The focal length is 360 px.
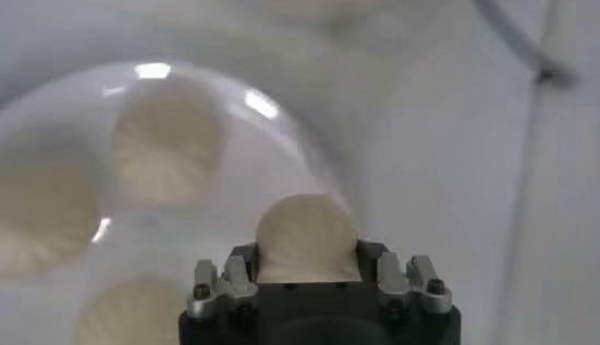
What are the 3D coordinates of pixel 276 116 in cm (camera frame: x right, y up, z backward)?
(-2.0, 4.6, -30.1)

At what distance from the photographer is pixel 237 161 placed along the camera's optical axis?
0.30m

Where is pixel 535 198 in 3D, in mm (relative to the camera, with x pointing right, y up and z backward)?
(252, -28, -383)

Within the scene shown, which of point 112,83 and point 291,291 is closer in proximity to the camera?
point 291,291

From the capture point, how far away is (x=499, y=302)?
370mm

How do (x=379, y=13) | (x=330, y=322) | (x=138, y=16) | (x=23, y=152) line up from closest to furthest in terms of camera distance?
(x=330, y=322)
(x=23, y=152)
(x=138, y=16)
(x=379, y=13)

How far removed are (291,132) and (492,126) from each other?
219 mm

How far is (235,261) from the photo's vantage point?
18.2cm

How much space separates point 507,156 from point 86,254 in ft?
1.32

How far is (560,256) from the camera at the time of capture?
386mm

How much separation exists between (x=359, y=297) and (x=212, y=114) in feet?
0.64

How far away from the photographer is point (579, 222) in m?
0.39

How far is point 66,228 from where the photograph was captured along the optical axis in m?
0.26

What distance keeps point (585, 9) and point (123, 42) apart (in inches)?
18.85

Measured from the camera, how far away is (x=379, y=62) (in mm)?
342

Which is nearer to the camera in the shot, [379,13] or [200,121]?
[200,121]

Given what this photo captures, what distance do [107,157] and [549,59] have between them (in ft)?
1.48

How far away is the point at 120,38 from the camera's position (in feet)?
0.94

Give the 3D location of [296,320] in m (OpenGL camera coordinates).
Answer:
(-0.001, -0.056, -0.135)

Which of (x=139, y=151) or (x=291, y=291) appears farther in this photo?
(x=139, y=151)

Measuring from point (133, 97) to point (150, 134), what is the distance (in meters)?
0.03

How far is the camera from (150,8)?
0.960 feet

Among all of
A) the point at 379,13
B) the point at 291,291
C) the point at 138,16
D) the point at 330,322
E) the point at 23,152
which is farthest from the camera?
the point at 379,13
